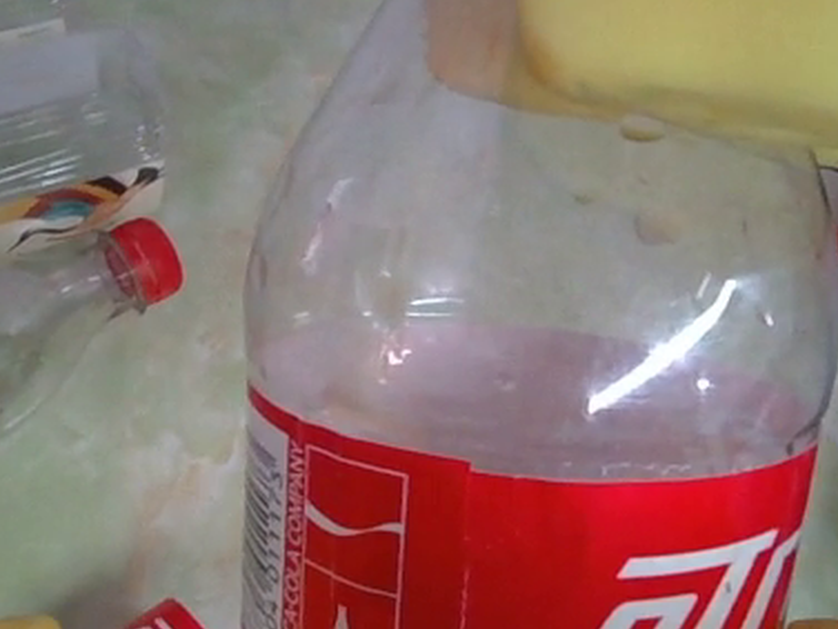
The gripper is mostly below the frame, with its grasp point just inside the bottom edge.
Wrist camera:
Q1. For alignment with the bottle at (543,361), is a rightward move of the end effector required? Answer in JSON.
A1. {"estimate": true}

